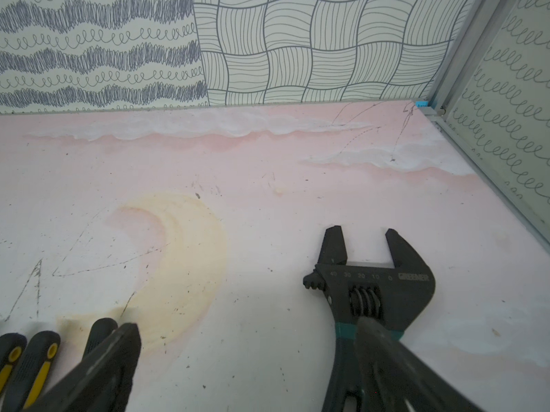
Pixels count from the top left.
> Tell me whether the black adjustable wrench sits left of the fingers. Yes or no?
no
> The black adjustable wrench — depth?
16.4 cm
